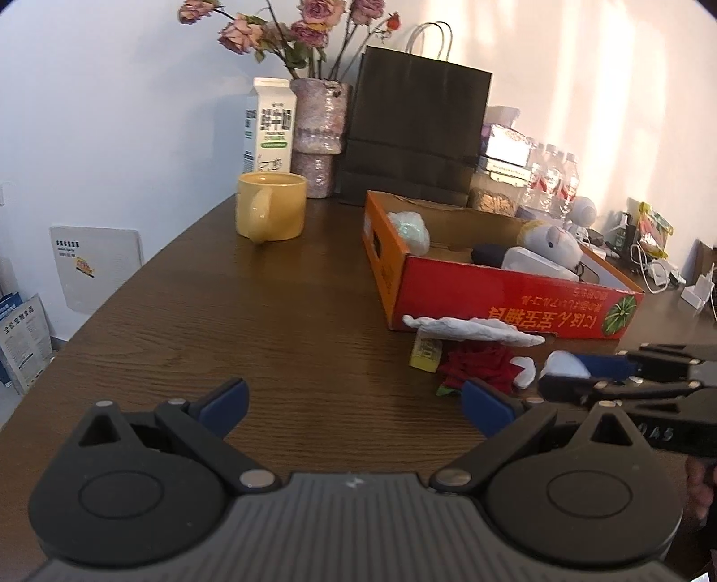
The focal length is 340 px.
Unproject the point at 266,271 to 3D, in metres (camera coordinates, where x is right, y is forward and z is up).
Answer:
(-0.098, 0.357, 0.030)

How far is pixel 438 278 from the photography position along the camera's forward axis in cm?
26.3

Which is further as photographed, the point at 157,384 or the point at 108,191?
the point at 108,191

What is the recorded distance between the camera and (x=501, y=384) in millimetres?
224

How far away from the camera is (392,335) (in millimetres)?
289

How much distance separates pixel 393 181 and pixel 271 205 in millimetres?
315

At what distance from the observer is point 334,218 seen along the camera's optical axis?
1.814 ft

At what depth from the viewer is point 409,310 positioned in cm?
27.9

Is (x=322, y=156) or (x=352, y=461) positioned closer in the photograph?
(x=352, y=461)

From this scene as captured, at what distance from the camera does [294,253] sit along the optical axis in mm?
408

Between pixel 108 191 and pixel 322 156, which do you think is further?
pixel 108 191

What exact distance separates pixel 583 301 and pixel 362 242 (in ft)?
0.990

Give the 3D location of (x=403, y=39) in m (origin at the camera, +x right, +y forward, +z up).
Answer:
(0.102, 0.565, 0.567)

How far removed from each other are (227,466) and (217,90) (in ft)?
2.685

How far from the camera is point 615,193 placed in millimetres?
720

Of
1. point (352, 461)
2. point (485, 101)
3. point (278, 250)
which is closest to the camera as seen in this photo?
point (352, 461)

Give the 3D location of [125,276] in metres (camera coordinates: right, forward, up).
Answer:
(-0.705, 0.847, 0.069)

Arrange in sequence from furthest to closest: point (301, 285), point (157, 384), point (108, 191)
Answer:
point (108, 191), point (301, 285), point (157, 384)

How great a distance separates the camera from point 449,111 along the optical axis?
0.555 metres

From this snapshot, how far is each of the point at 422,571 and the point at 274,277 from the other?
1.096 feet

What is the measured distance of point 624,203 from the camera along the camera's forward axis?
0.731 metres

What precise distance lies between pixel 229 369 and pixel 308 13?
1.741 feet

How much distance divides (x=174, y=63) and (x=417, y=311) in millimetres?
814
